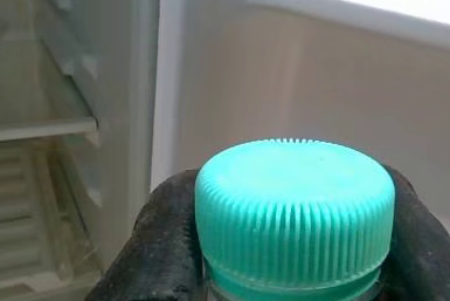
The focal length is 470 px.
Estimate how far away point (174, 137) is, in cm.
26.6
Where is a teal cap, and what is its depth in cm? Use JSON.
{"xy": [293, 216], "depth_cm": 6.1}
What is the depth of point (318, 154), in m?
0.076
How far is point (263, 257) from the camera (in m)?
0.062
